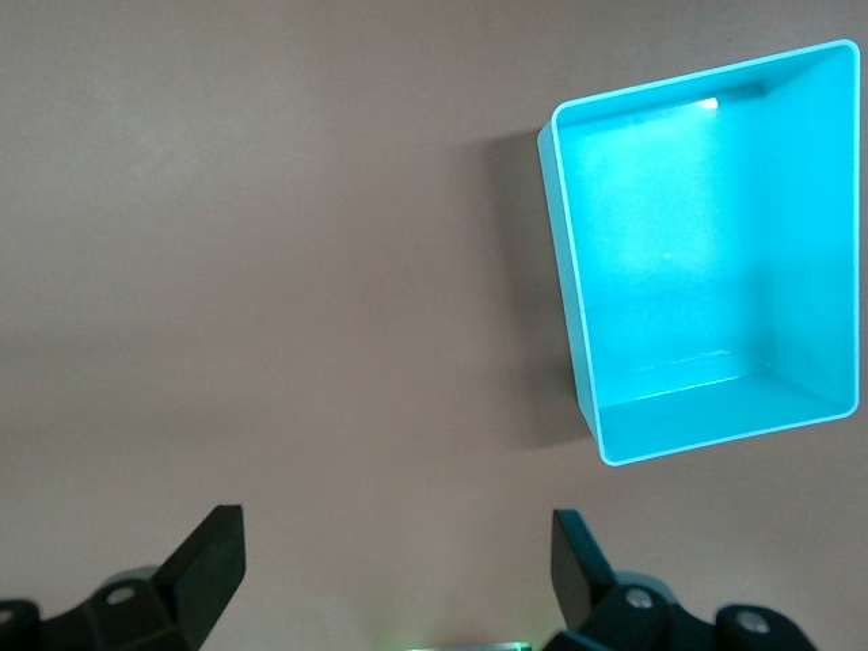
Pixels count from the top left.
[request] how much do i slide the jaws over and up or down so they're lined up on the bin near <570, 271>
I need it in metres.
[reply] 0.131m right / 0.074m up.
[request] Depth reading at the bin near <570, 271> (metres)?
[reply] Roughly 0.463m.
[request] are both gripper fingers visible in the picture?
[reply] yes, both are
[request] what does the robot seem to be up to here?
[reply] maybe reaching toward a blue bin
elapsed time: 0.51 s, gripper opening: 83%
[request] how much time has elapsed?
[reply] 0.51 s
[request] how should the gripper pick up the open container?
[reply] pinch one of its side walls by the rim
